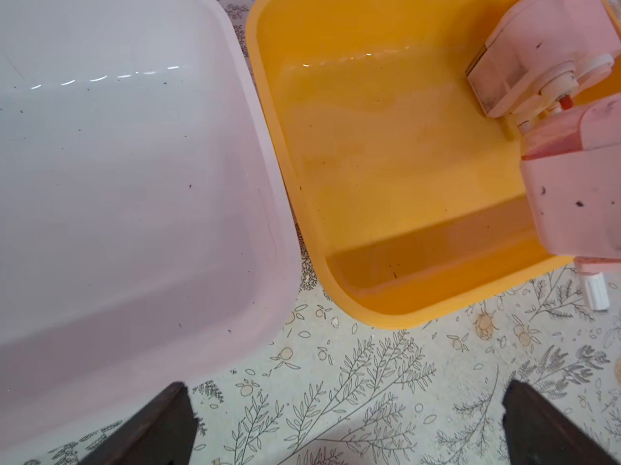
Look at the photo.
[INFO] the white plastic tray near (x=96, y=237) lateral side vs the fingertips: Left.
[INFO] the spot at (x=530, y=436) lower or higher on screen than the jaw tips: Lower.
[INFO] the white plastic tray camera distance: 23.1 centimeters.
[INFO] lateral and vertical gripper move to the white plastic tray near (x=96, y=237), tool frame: 18.2 centimeters to the left; 3.5 centimeters down.
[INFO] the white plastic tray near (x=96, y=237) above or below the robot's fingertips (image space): Above.
